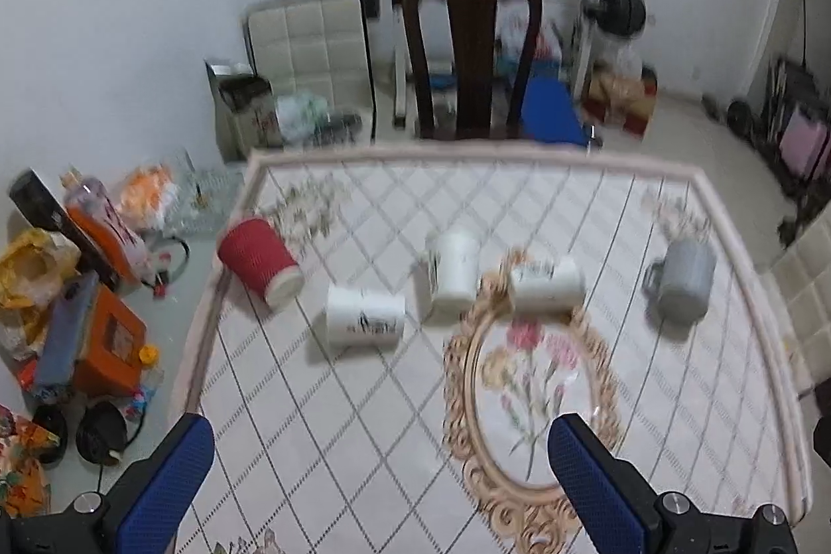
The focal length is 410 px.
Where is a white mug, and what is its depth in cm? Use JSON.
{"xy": [364, 316], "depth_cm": 44.9}
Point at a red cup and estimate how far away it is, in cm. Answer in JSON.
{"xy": [260, 260], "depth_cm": 49.6}
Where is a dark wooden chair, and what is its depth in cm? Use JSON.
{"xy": [472, 53], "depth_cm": 104.8}
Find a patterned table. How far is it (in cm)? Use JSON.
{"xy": [376, 511], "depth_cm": 38.5}
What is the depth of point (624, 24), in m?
1.375
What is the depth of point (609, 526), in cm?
7.5
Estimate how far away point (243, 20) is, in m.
1.082
